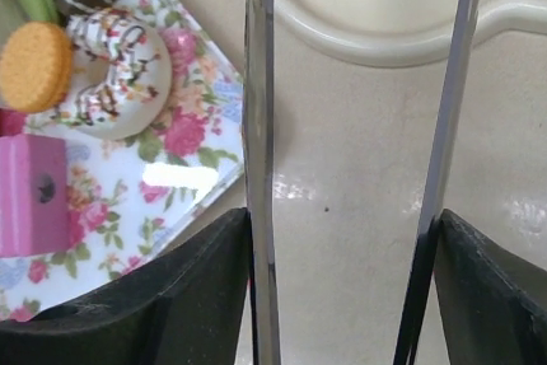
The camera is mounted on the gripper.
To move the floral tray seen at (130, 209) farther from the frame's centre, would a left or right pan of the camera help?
Right

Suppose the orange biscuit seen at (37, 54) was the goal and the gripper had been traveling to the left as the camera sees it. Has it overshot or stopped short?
Stopped short

